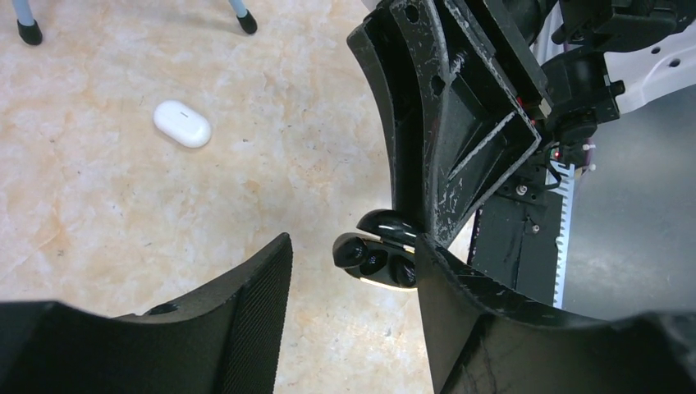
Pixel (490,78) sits 6.7 inches from the camera.
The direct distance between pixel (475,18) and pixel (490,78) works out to 1.1 inches.
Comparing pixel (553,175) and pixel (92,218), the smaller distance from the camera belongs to pixel (92,218).
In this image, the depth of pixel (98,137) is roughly 15.7 inches.
